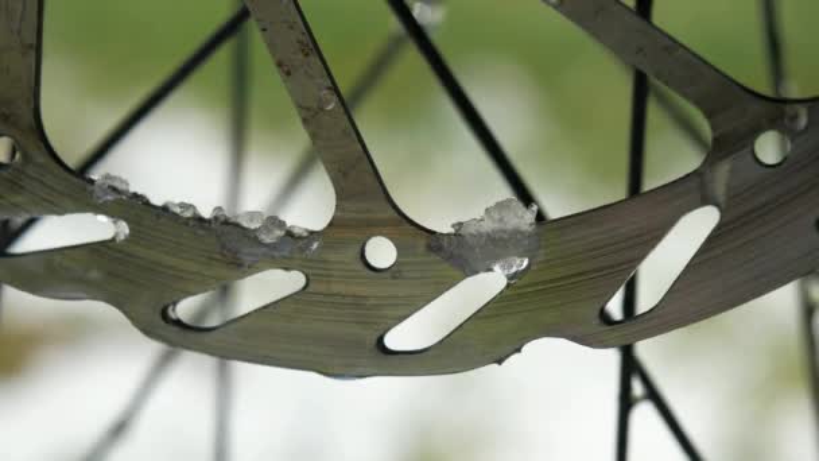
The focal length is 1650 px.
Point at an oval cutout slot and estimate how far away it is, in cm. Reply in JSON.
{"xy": [236, 299], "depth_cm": 17.3}
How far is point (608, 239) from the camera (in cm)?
9.3
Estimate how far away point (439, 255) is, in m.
0.09
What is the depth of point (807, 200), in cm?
9.2
